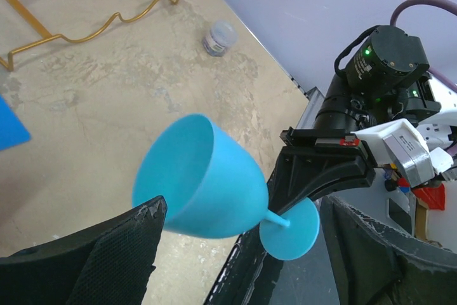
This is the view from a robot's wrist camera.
I'm trying to figure out the layout here. Is the blue board located at (9, 133) on the left or the right of the small bottle in the photo?
Answer: left
Is the blue board located at (9, 133) closer to the camera or farther from it than the small bottle?
Answer: closer
Check this for me: is the small bottle wider than 10 cm? Yes or no?
Answer: no
The small bottle stays where it is. Does the blue board located at (9, 133) need to move up or down in the image to get there?
Answer: up
